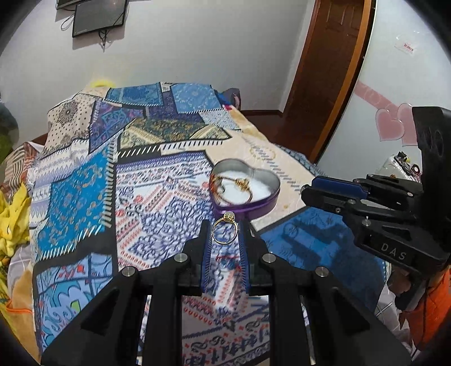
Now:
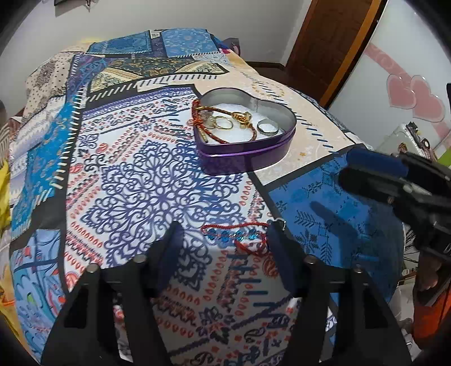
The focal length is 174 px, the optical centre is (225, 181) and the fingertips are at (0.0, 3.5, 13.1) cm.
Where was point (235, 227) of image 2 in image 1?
[238, 257]
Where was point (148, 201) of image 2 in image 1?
[179, 240]
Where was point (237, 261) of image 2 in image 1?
[240, 278]
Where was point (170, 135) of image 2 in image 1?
[190, 194]
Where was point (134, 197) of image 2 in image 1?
[169, 237]
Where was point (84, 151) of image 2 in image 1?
[124, 200]
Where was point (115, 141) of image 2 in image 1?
[148, 195]
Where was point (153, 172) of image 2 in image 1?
[181, 221]
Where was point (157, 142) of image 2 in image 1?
[182, 199]
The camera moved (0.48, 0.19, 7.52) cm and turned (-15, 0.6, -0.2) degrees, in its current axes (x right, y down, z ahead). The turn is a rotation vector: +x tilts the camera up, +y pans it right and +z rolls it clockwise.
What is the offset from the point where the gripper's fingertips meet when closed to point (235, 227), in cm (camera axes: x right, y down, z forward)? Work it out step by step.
In image 1: (238, 257)
Lens distortion: too large to triangulate
Depth by eye ≈ 12.6 cm
Right of the camera ≈ 0.7 cm
Down from the camera ≈ 3.5 cm
Offset = (right, down, depth) − fingertips = (0.7, 3.5, 12.6) − (0.0, 3.5, 13.1) = (0.7, 0.0, -0.5) cm
Between the fingers? yes
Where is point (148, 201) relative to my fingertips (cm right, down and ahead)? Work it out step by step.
In image 1: (179, 240)
Lens distortion: small
With the camera's turn undone = (179, 240) rotated by (15, -0.6, 0.2) degrees = (179, 192)
Shift in x = 179 − 148 = 31 px
Pixels from centre = 179 − 225 = -46 px
Depth = (focal length × move right − pixels from centre × move ahead) / shift = (174 × 0.48 − (-46) × 7.52) / 31 = (83.52 − (-345.92)) / 31 = 429.44 / 31 = 13.9 cm
Right of the camera ≈ -6.7 cm
Down from the camera ≈ 1.8 cm
Offset = (right, down, depth) − fingertips = (-6.7, 1.8, 13.9) − (0.0, 3.5, 13.1) = (-6.7, -1.7, 0.8) cm
Between the fingers? no
